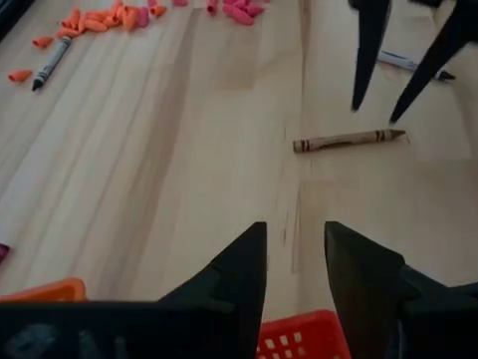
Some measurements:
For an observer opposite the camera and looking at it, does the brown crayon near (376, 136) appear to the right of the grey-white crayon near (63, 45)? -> No
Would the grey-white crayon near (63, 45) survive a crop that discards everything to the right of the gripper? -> Yes
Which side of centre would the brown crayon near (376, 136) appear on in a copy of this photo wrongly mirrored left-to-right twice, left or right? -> Right
